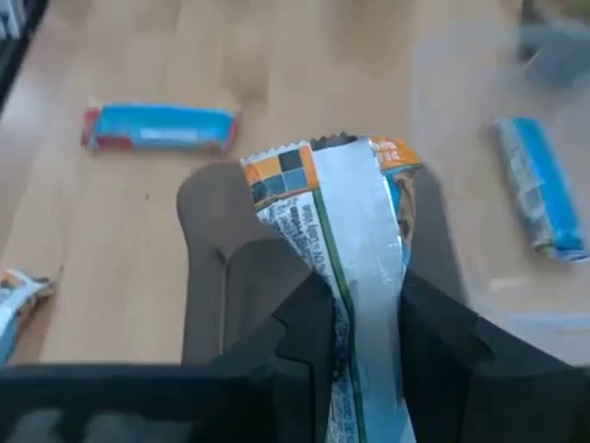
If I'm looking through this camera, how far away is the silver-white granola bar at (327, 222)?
3.4 inches

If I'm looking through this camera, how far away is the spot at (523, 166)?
11.1 inches

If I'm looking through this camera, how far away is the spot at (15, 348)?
10.3 inches

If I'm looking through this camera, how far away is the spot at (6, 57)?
15.5 inches

